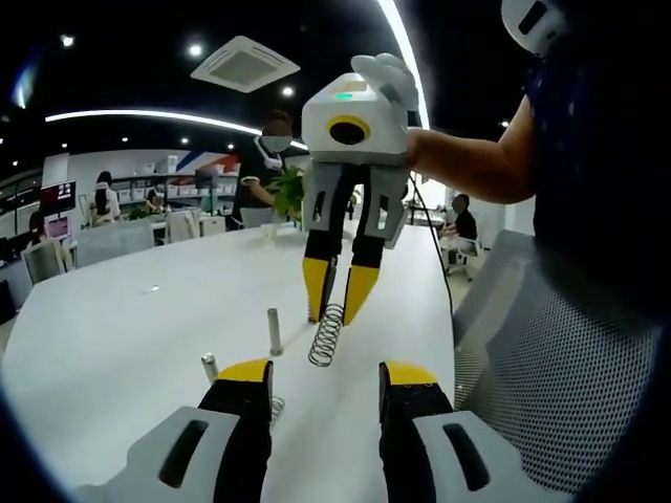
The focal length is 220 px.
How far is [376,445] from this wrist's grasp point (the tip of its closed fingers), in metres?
0.096

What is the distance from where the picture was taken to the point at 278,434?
0.449 feet

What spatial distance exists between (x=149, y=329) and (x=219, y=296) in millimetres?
165

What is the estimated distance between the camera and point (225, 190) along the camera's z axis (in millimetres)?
4376

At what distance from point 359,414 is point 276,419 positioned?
0.073 metres

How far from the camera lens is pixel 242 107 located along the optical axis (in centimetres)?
299.3

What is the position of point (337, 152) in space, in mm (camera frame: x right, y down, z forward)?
(4, -83, 157)

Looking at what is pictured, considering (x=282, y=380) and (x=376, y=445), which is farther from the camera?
(x=282, y=380)

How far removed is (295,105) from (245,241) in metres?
3.509

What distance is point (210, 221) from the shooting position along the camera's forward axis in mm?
2859

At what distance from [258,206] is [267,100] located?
2829 millimetres

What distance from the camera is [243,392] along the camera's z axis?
7.1 cm

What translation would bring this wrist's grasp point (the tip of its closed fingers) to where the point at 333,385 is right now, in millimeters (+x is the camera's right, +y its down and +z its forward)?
(-1, 68, 84)

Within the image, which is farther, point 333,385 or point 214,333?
point 214,333

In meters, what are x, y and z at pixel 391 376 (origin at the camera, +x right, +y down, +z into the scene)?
(0.026, 0.051, 0.086)

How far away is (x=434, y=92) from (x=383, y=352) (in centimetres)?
373.9

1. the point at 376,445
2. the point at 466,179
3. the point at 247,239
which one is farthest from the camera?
the point at 247,239

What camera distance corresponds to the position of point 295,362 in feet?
0.765

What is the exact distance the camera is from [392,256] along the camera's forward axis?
0.746 metres

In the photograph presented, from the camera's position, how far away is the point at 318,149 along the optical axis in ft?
0.509

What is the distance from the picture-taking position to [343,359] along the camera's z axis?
9.48 inches

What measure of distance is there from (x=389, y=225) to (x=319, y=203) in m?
0.057

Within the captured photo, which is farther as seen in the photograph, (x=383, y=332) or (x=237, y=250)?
(x=237, y=250)

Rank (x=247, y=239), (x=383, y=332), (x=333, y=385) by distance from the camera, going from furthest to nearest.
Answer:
1. (x=247, y=239)
2. (x=383, y=332)
3. (x=333, y=385)

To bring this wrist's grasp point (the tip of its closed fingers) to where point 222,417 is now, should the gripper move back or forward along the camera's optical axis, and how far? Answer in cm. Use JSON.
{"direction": "back", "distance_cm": 6.2}

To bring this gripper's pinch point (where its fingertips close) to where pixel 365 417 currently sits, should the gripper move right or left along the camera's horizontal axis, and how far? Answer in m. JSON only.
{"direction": "right", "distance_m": 0.026}

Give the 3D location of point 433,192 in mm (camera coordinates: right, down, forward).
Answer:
(1904, -1270, 3703)
